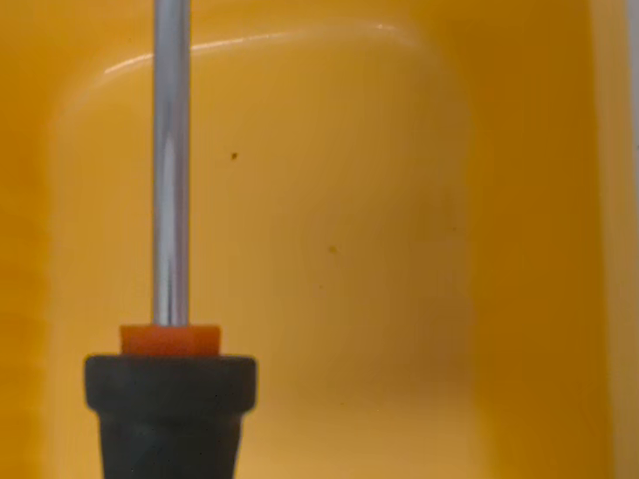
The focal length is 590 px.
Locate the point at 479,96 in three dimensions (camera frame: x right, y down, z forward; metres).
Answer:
(0.041, -0.036, 0.185)

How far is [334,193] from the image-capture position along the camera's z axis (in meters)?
0.189

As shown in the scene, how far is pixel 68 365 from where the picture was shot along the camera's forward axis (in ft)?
0.594

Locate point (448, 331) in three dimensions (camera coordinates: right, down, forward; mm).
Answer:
(34, 26, 180)

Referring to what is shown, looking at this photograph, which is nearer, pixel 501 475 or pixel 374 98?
pixel 501 475

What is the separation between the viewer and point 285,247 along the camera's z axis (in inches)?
7.37

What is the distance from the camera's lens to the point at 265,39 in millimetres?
195

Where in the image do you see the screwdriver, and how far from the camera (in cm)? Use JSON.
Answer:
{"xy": [168, 473], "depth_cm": 7.3}

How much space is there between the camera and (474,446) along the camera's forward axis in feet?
0.570

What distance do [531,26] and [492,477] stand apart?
105 millimetres

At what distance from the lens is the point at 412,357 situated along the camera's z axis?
18.0cm

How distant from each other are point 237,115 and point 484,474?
0.123 metres

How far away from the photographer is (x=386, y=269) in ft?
0.605

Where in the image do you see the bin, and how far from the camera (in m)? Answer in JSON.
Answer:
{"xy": [601, 220], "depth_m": 0.123}

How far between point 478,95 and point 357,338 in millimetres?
72

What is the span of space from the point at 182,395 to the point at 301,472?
11.2 cm

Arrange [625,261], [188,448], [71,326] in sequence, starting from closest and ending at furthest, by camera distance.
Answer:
1. [188,448]
2. [625,261]
3. [71,326]

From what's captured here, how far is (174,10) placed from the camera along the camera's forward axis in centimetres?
9.5

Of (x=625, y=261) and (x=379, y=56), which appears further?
(x=379, y=56)
